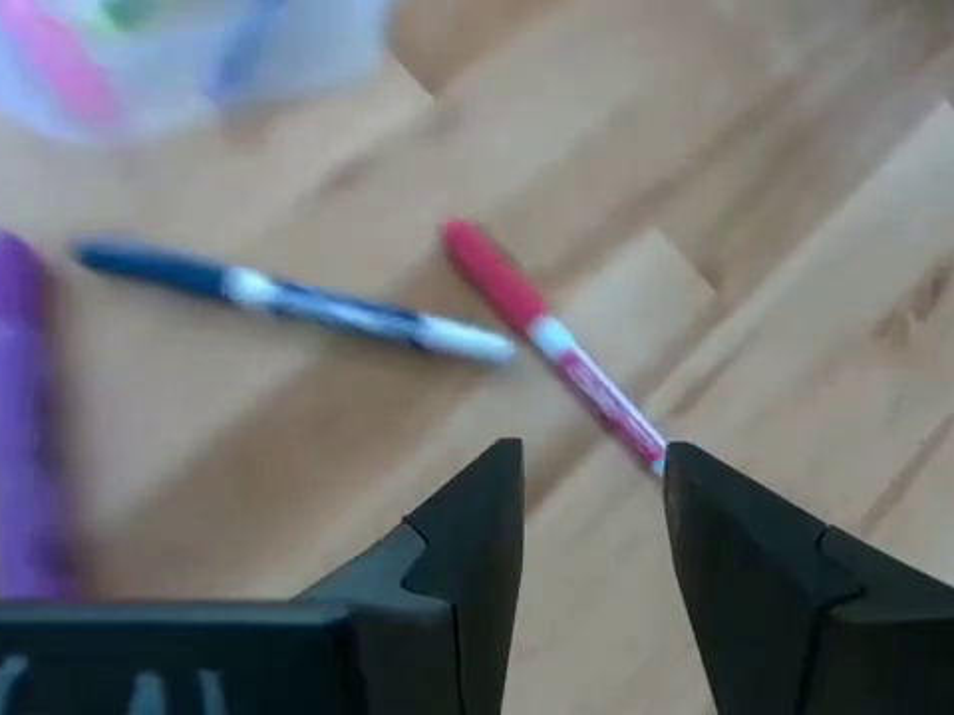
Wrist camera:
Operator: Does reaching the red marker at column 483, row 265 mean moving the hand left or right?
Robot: Left.
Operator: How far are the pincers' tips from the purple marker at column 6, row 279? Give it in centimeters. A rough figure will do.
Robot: 19cm.
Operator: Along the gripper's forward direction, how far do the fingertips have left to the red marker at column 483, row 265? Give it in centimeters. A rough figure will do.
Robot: 12cm.
